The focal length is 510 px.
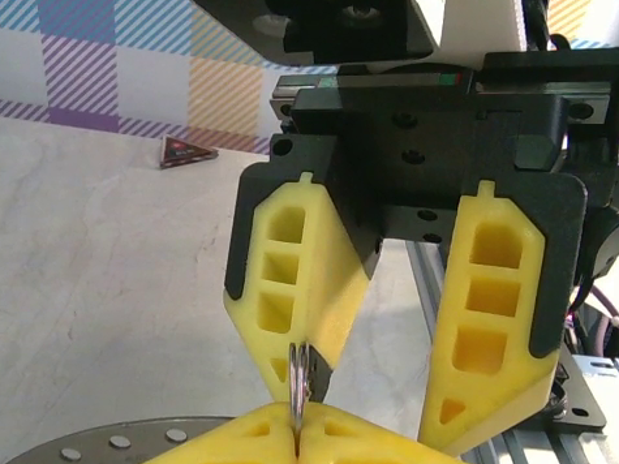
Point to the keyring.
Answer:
(299,383)

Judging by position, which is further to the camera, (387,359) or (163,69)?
(163,69)

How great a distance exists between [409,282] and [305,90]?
0.304 meters

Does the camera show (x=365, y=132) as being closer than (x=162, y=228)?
Yes

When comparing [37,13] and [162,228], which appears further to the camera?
[37,13]

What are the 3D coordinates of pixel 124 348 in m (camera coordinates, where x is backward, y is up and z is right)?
(-0.320, -0.074, -0.118)

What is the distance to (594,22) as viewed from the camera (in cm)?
58.3

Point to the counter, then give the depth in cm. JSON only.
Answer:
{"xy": [80, 278], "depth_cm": 36.7}

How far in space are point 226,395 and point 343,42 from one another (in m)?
0.252

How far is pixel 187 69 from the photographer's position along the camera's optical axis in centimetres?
61.6

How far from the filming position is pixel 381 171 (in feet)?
0.515

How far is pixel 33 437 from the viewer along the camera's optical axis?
10.25 inches

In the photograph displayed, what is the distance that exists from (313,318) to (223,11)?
0.246 ft

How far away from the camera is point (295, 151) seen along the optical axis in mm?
142

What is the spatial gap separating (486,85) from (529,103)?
1.6 centimetres

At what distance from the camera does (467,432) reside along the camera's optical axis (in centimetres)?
10.9

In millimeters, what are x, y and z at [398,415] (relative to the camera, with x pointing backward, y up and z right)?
(-313, -112, 54)

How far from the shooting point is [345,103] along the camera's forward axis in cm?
14.0

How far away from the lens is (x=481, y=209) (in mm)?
116
